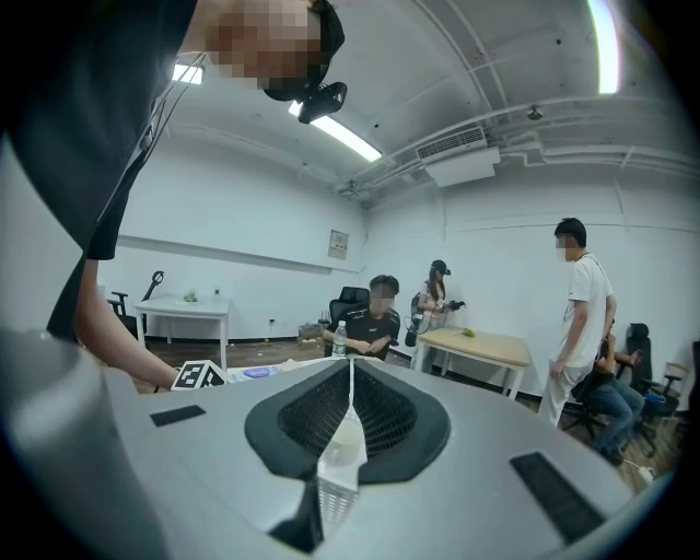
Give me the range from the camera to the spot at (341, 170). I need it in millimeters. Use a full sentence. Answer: The range from the camera to the spot at (341, 170) is 2798 mm.
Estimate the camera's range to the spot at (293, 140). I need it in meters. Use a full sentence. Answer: The z-distance from the camera to the spot at (293, 140) is 2.094 m.
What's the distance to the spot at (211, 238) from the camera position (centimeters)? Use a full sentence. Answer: The estimated depth of the spot at (211, 238) from the camera is 197.4 cm.
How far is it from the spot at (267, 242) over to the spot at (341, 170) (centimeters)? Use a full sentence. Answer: As the crow flies, the spot at (267, 242) to the spot at (341, 170) is 190.1 cm.
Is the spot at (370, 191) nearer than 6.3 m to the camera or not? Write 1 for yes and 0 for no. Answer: 1
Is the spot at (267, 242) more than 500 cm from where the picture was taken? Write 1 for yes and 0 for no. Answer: 0
